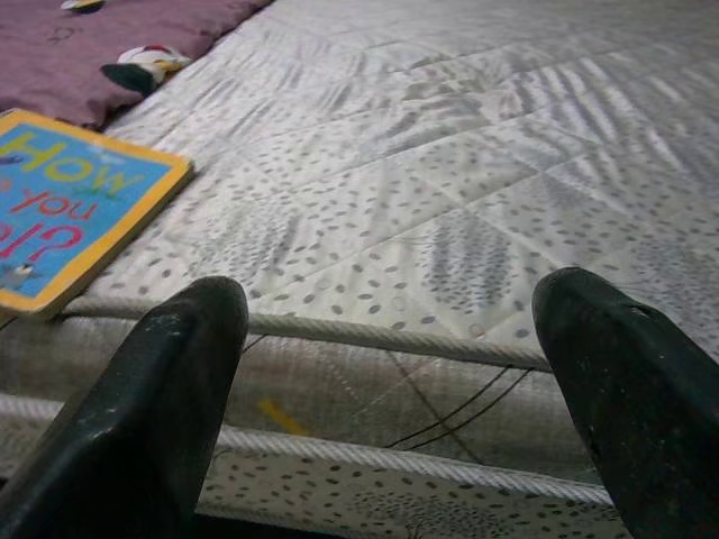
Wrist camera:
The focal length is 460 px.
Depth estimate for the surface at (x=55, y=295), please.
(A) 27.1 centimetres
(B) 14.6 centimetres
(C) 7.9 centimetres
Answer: A
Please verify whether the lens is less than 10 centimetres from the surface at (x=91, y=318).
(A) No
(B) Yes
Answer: A
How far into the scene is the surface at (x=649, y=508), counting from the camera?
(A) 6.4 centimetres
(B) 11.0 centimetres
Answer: A
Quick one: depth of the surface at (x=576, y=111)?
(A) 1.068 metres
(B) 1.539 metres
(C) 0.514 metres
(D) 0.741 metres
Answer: C
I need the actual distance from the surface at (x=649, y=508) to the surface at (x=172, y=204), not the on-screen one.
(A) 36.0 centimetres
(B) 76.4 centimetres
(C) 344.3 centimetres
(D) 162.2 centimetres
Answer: A
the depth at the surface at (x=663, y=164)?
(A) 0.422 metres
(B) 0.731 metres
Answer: A
